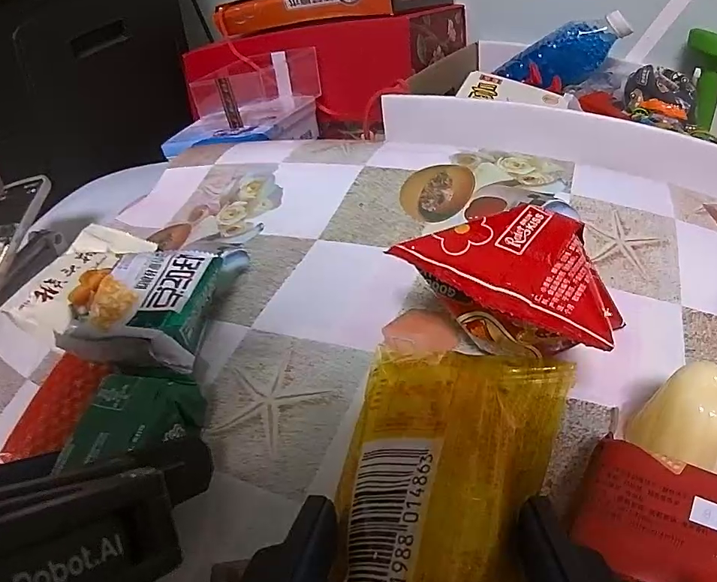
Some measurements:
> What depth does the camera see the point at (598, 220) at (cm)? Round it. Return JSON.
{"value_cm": 22}
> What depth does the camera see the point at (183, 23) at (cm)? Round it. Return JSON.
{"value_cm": 53}
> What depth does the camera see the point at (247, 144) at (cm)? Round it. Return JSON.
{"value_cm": 35}
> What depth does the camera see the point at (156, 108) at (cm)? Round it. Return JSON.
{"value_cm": 53}
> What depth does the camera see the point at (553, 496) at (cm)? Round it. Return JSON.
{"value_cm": 12}
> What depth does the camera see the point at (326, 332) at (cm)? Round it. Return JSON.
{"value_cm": 19}
